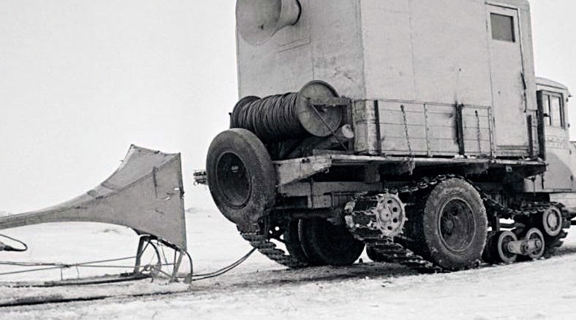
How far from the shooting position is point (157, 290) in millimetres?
9538

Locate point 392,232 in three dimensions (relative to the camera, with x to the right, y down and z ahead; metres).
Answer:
(1.39, 0.97, 10.57)

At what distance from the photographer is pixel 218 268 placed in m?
13.6

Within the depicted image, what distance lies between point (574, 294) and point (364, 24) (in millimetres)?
4862

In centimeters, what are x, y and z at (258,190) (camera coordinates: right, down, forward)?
(-38, 40, 1035)

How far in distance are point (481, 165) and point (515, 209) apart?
1.55 meters

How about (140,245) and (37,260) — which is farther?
(37,260)

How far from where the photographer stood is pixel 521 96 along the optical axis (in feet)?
42.8

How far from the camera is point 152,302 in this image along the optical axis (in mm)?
7982

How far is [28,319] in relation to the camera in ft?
23.2

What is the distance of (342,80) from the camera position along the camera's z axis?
10906 mm

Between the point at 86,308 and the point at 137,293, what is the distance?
4.65 feet

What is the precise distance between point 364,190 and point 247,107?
2.07 metres

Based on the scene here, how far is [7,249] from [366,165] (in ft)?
15.3

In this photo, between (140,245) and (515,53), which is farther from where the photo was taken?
(515,53)

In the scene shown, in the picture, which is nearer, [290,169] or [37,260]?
[290,169]

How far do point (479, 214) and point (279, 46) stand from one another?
3.91 meters

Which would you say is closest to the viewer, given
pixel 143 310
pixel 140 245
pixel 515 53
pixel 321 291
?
pixel 143 310

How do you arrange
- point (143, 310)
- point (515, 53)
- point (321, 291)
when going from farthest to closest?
1. point (515, 53)
2. point (321, 291)
3. point (143, 310)

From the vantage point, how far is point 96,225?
22.2 m

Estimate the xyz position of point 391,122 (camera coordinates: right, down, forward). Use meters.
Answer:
(1.43, -0.52, 10.91)

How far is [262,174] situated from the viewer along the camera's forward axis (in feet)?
33.7

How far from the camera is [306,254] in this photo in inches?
530
